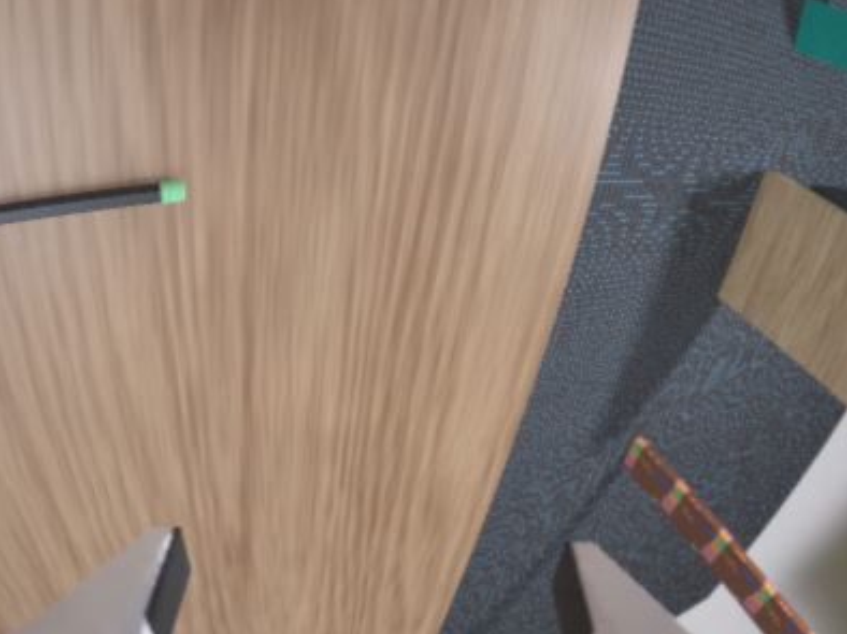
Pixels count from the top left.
Getting the fingertips onto the pencil requires moving 133 millimetres to the left, 10 millimetres up and 168 millimetres forward.
The gap from the gripper tips to the spot at (413, 450) is around 352 millimetres.
The spot at (160, 207) lies ahead of the gripper tips, along the gripper axis, by 193 millimetres.
Measured left/right from the fingertips, the spot at (149, 506) sits 149 millimetres to the left.
Looking down the gripper's axis, the fingertips are behind the spot at (149, 506) by 204 millimetres.
Relative to the gripper, the spot at (160, 207) is on the left.
